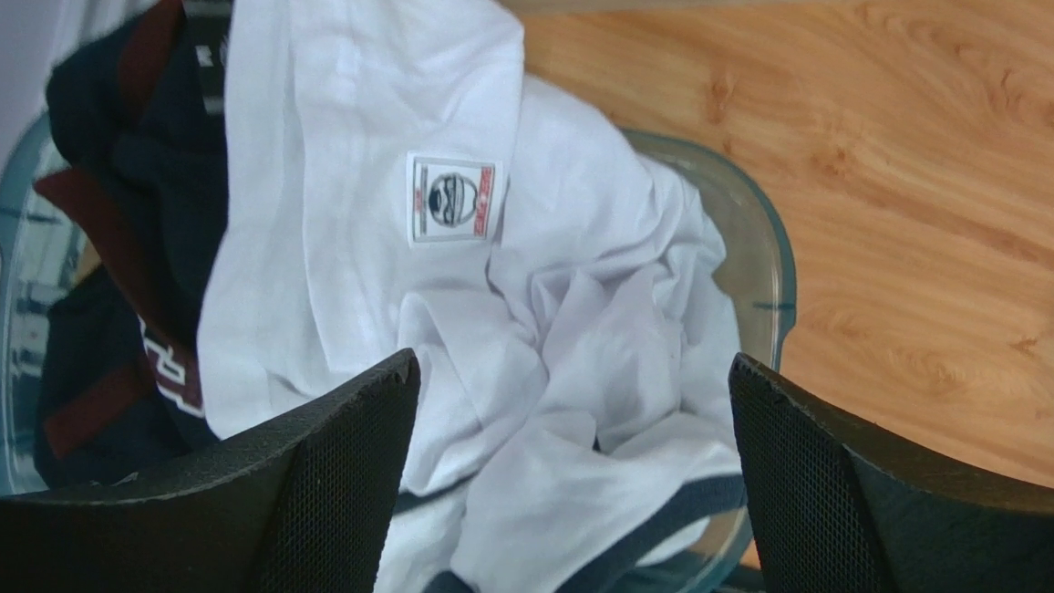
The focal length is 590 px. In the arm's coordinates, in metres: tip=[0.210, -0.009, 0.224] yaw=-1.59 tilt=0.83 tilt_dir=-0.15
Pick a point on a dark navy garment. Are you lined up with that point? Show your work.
Dark navy garment: at (115, 213)
Going straight down, the gripper lands at: (538, 313)
Offset right in the picture ≈ -0.165 m
Offset up in the picture ≈ 0.042 m
Picture right, in the arm's axes = (cos(yaw), sin(yaw)) = (cos(-1.59), sin(-1.59)) = (-0.019, -1.000)
Picture up, in the arm's axes = (-sin(yaw), cos(yaw)) = (1.000, -0.019)
Move = offset right × picture right + offset up × picture up = -0.165 × (-0.019, -1.000) + 0.042 × (1.000, -0.019) = (0.045, 0.164) m
New position = tip + move = (0.210, -0.009) + (0.045, 0.164) = (0.255, 0.155) m
Length of the move = √(0.045² + 0.164²) = 0.170 m
Lined up (within 0.02 m)? 0.170 ≥ 0.02, so no
